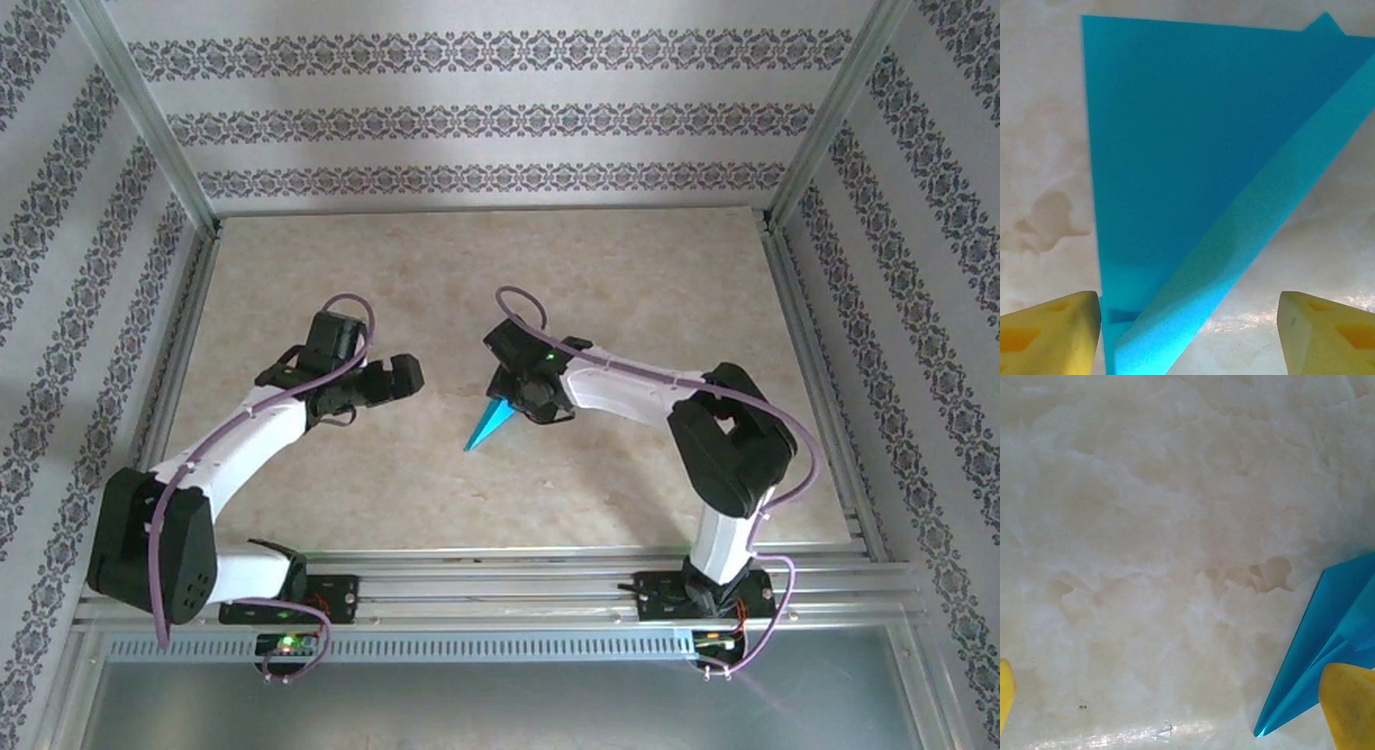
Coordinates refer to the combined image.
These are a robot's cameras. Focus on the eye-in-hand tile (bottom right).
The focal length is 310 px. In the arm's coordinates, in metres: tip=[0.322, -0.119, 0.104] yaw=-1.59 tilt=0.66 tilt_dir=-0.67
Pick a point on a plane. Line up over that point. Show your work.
Plane: at (1333, 641)
Spot straight below the gripper: (1098, 632)
Gap right in the picture: about 0.173 m
Gap up in the picture: about -0.014 m
Picture right, in the arm's axes = (cos(yaw), sin(yaw)) = (cos(-1.59), sin(-1.59)) = (-0.019, -1.000)
Picture up, in the arm's axes = (-sin(yaw), cos(yaw)) = (1.000, -0.019)
Move = gap right * picture right + gap up * picture up = 0.173 * (-0.019, -1.000) + (-0.014) * (1.000, -0.019) = (-0.017, -0.173) m
New position = tip + move = (0.322, -0.119) + (-0.017, -0.173) = (0.305, -0.292) m
Length of the move = sqrt((-0.017)^2 + (-0.173)^2) = 0.174 m
Lined up before the move (within 0.02 m)? 0.174 >= 0.02, so no
